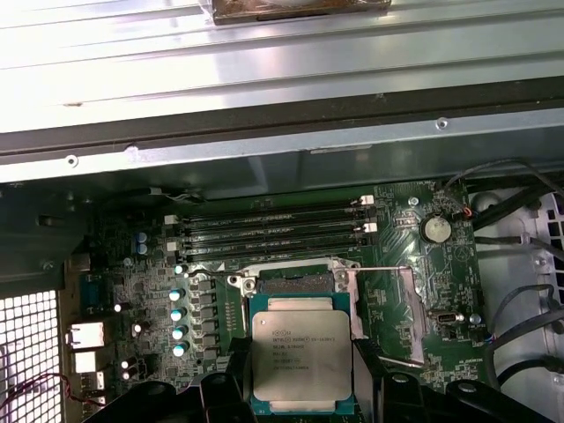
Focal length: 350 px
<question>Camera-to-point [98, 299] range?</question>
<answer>approx. 267 mm</answer>
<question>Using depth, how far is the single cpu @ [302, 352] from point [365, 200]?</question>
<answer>approx. 143 mm</answer>
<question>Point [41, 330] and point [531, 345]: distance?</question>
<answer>approx. 357 mm</answer>
